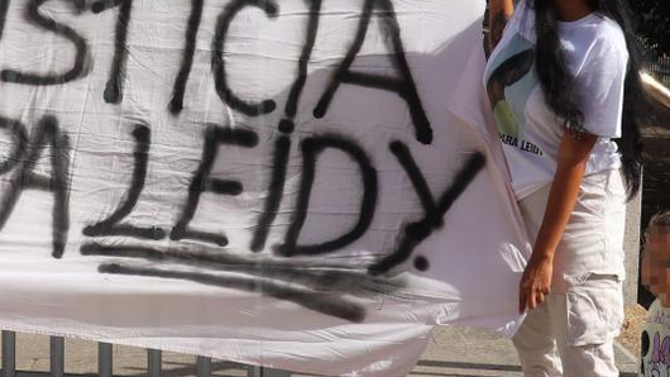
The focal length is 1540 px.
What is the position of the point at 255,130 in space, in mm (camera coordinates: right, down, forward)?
(-244, -178, 4771)

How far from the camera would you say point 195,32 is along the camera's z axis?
480 centimetres

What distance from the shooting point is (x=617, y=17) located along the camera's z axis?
425 centimetres

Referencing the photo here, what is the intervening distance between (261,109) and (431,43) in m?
0.56

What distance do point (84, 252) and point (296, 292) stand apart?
67 cm

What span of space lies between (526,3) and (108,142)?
136 centimetres

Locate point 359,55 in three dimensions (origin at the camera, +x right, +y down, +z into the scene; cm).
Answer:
(7, -41, 475)

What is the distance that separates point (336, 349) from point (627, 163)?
100 cm

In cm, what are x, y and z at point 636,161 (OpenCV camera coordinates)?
(84, -8, 446)

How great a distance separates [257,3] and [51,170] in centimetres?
83

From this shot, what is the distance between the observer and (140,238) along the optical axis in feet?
15.5

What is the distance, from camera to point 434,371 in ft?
22.1

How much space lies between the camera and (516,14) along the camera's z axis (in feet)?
14.4

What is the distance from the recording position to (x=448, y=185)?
15.3ft

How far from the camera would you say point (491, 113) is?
4567 millimetres

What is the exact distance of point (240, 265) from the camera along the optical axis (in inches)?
185

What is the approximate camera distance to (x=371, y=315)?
4.64 m

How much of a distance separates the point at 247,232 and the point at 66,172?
0.60m
